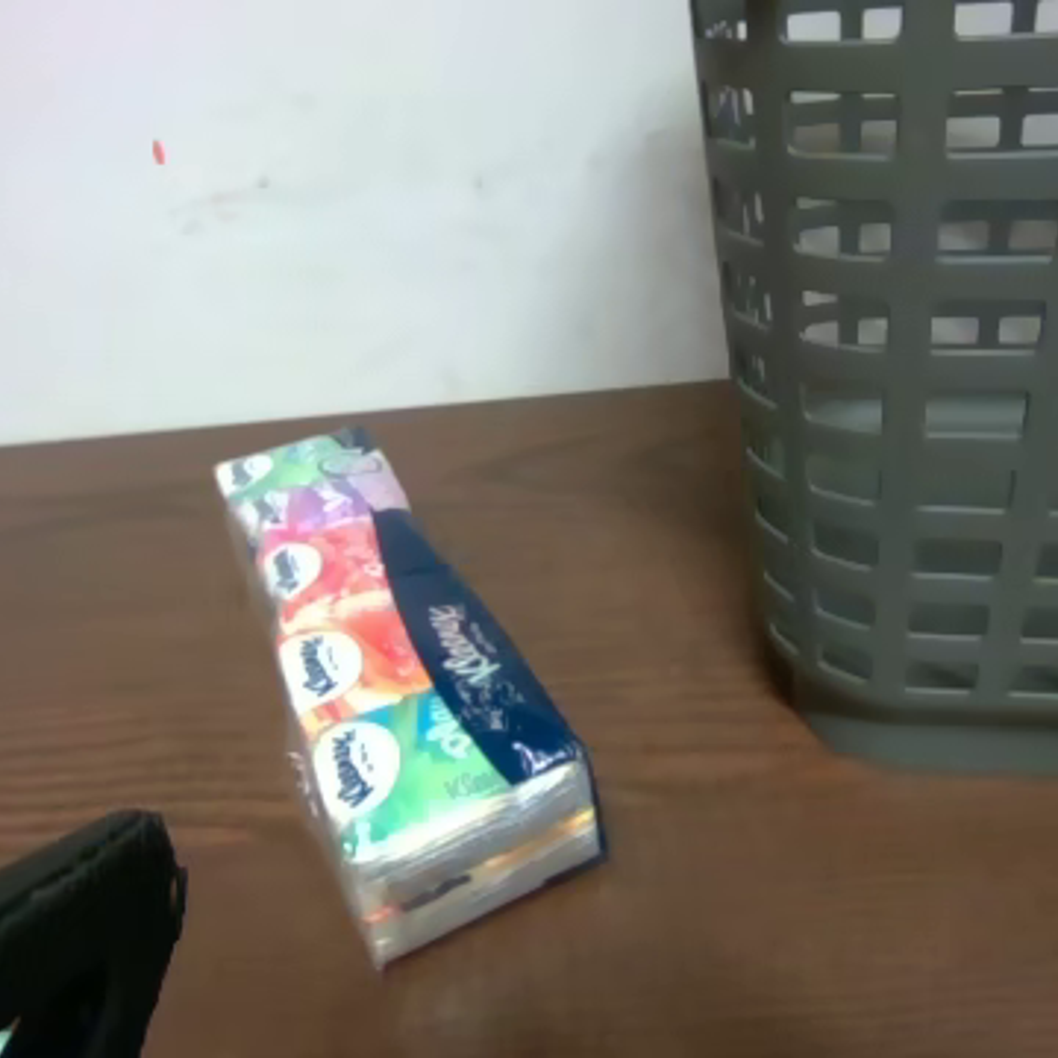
Tell me if the tissue pack located at (404, 692) is wider than 100 millimetres. no
